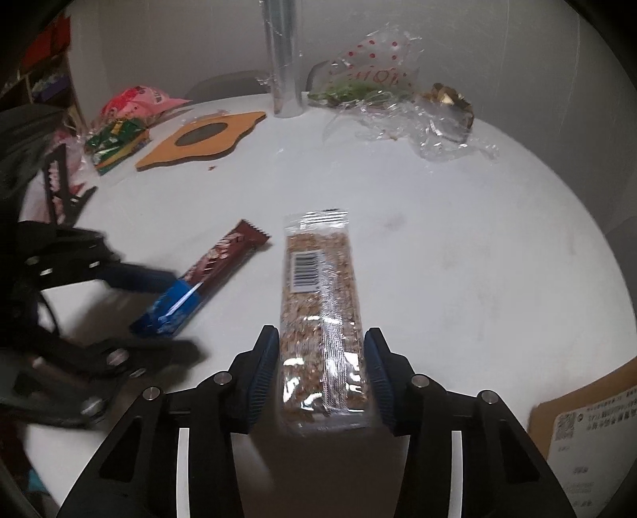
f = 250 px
Input: Okay, the dotted bag versus the point at (202, 236): which one's closer to the camera? Format: JSON
Output: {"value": "point at (202, 236)"}
Input: Where in the image can you see a chocolate bar? Format: JSON
Output: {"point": [207, 274]}
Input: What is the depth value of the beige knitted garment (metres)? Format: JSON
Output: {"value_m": null}
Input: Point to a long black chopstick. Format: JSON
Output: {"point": null}
